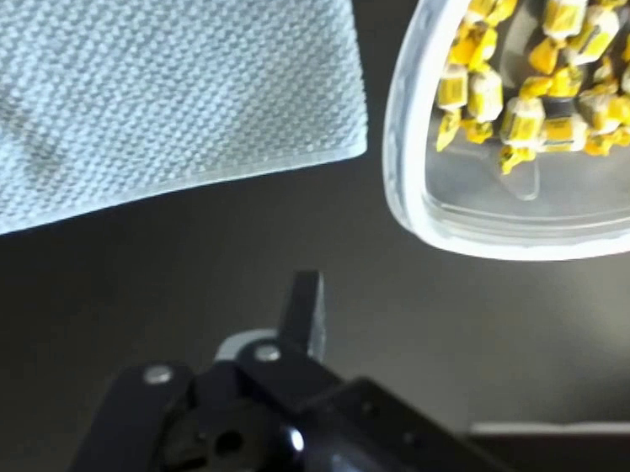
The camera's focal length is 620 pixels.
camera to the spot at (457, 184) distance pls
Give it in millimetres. ~291 millimetres
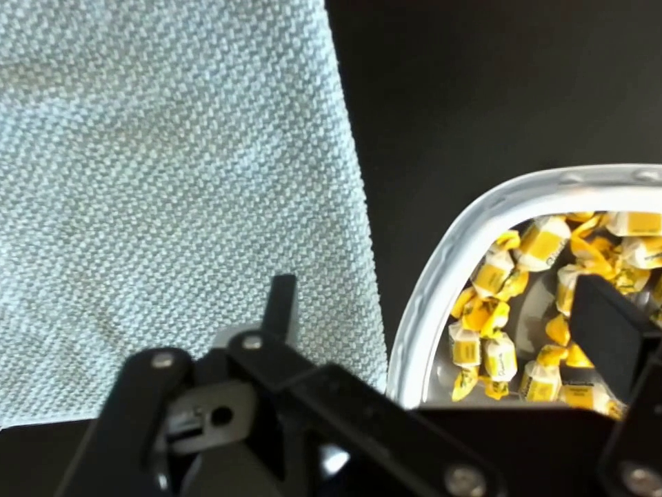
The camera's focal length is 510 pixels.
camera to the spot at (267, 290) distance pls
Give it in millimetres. ~244 millimetres
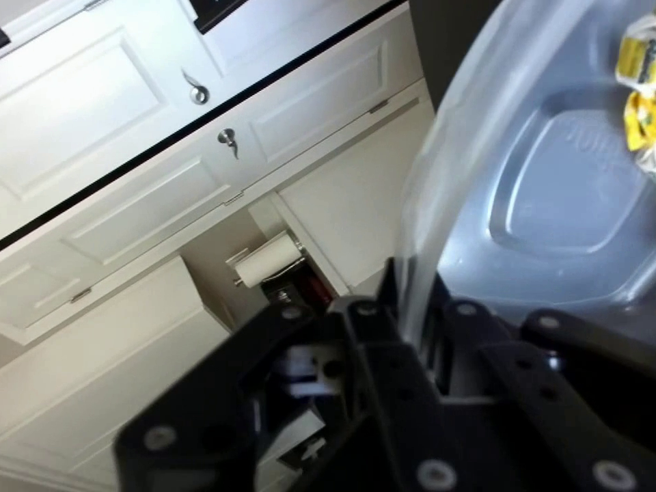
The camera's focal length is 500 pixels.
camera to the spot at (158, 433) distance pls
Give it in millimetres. ~85 millimetres
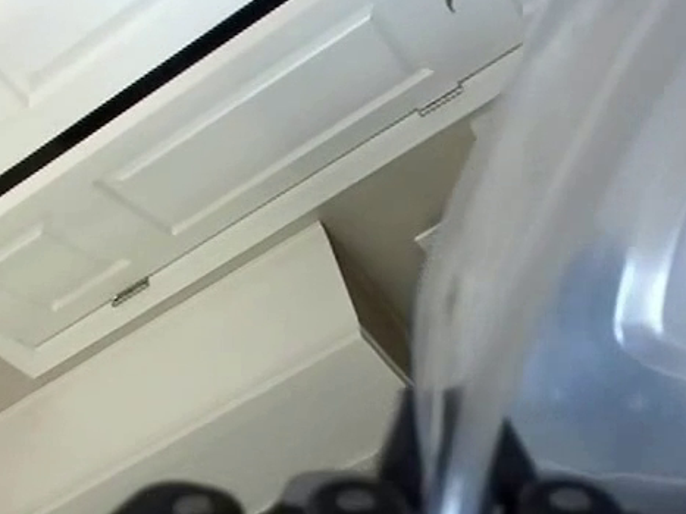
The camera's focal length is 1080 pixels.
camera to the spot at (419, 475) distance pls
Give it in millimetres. ~142 millimetres
